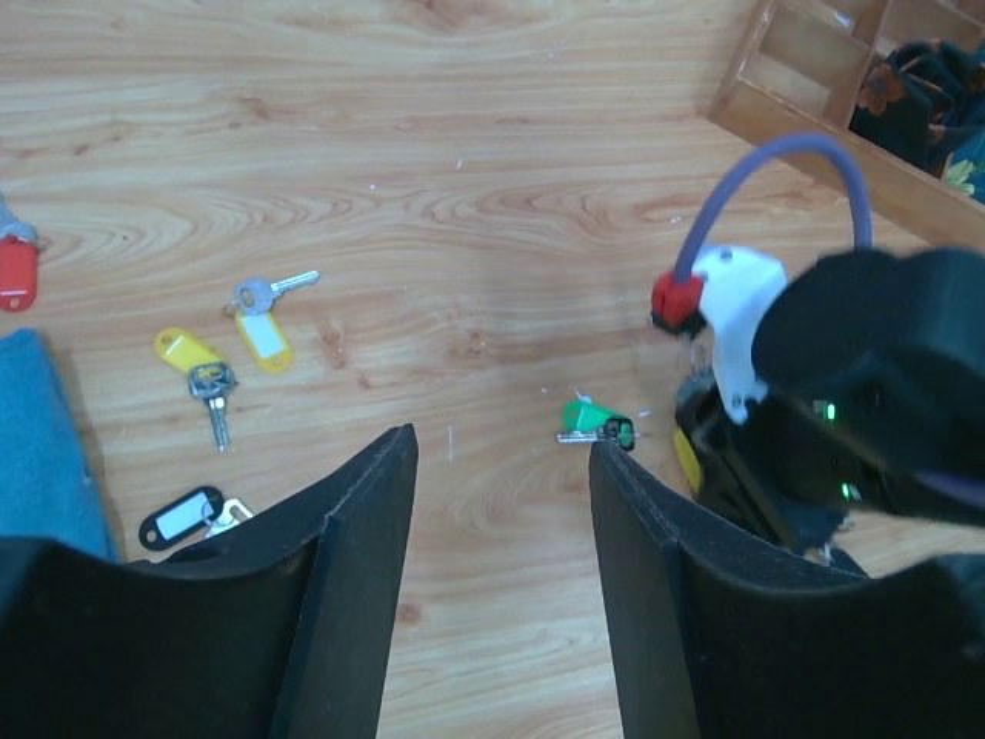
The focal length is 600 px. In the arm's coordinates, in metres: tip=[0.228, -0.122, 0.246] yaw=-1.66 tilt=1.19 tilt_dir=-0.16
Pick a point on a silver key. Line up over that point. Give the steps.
Silver key: pixel (254, 296)
Spot straight below the gripper: (438, 519)
Error right in the picture ≈ -0.124 m
Error up in the picture ≈ 0.132 m
Picture right, in the arm's axes = (cos(yaw), sin(yaw)) = (cos(-1.66), sin(-1.66)) = (-0.089, -0.996)
Picture up, in the arm's axes = (-sin(yaw), cos(yaw)) = (0.996, -0.089)
Move = error right · picture right + error up · picture up = -0.124 · (-0.089, -0.996) + 0.132 · (0.996, -0.089) = (0.143, 0.112) m
Target = tip + move = (0.228, -0.122) + (0.143, 0.112) = (0.371, -0.010) m
Distance to move = √(0.143² + 0.112²) = 0.182 m
Lined up before the move (within 0.02 m)? 0.182 ≥ 0.02, so no
